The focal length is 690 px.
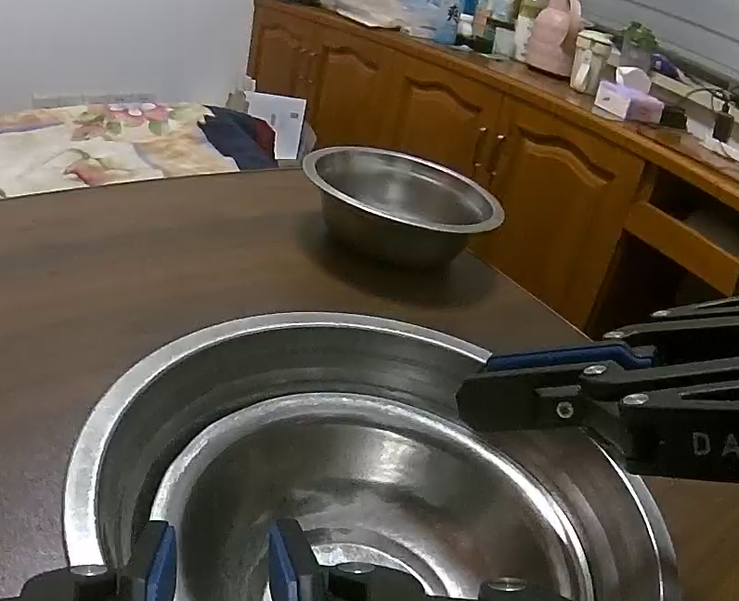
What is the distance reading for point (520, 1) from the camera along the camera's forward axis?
1803mm

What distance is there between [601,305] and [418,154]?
0.619 metres

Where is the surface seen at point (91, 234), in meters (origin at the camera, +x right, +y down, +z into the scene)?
(-0.159, -0.041, 0.380)

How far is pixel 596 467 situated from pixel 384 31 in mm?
1786

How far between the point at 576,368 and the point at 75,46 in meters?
2.159

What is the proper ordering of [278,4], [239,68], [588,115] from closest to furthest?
[588,115]
[278,4]
[239,68]

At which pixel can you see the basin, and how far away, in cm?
[407, 371], 23.4 cm

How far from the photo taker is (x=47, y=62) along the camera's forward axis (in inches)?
75.31

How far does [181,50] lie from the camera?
2183 mm

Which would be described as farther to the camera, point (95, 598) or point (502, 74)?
point (502, 74)

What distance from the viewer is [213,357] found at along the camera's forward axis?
0.205m

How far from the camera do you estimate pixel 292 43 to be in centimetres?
210.5

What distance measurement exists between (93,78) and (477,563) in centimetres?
219.2

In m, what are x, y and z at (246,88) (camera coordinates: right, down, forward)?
(-0.400, -0.739, 2.312)

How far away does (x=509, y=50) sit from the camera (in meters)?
1.797

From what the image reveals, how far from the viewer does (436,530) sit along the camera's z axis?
221mm

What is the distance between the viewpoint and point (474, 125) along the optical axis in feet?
5.212

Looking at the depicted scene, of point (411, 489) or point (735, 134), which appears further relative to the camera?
point (735, 134)
